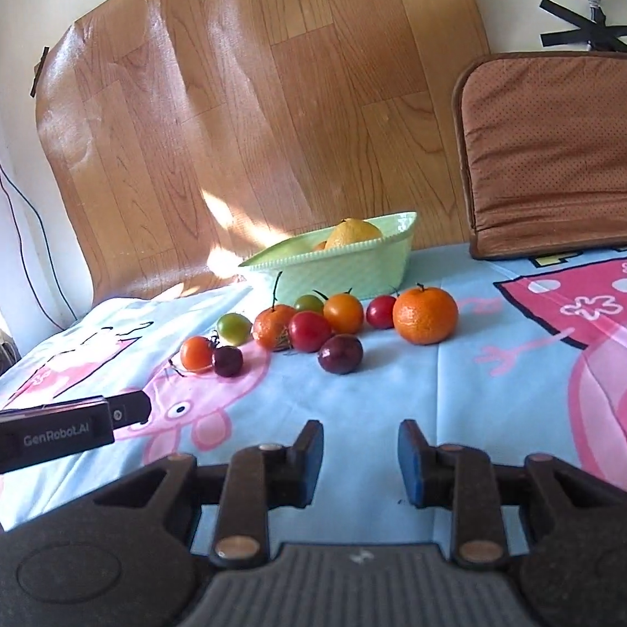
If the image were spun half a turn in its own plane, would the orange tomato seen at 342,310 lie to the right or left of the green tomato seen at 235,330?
left
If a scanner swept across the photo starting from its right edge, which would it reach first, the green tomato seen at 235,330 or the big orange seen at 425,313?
the big orange
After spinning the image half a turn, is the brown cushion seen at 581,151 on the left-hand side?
yes
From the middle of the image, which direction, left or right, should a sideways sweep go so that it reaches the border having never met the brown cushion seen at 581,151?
left
